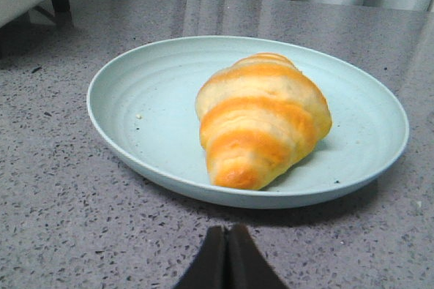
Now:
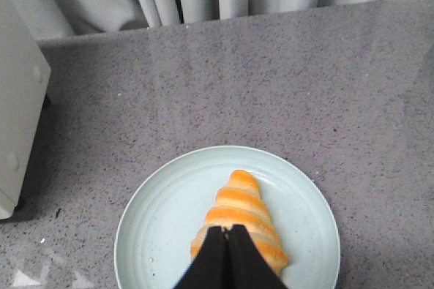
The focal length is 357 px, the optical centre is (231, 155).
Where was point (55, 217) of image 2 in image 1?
[32, 72]
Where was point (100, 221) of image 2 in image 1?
[85, 83]
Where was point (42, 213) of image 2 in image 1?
[18, 67]
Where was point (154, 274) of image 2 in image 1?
[138, 128]
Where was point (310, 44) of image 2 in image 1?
[355, 21]
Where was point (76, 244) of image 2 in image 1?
[46, 93]
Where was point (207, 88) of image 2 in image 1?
[241, 27]
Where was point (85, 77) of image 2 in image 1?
[114, 3]
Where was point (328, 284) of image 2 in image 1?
[390, 155]
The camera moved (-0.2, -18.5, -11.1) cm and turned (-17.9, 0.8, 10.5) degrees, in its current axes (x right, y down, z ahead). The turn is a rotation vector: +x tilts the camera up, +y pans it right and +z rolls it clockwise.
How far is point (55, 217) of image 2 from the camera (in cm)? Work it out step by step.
In image 1: (32, 72)
Lens distortion: small
With the camera's turn undone = (32, 72) rotated by (17.9, -0.8, -10.5) degrees = (-23, -14)
Disparity in y = -14 - 217 = -231 px
Pixels from centre = -14 - 155 = -169 px
Depth = (focal length * move down - pixels from centre * move ahead) / disparity = (357 * (-18.5) - (-169) * (-11.1)) / (-231) = (-6604.5 - 1875.9) / (-231) = -8480.4 / (-231) = 36.7 cm
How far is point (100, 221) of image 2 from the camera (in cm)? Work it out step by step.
In image 1: (85, 83)
Lens distortion: small
With the camera's turn undone = (85, 83) rotated by (17.9, -0.8, -10.5) degrees = (40, -12)
Disparity in y = -12 - 221 = -233 px
Pixels from centre = -12 - 155 = -167 px
Depth = (focal length * move down - pixels from centre * move ahead) / disparity = (357 * (-18.5) - (-167) * (-11.1)) / (-233) = (-6604.5 - 1853.7) / (-233) = -8458.2 / (-233) = 36.3 cm
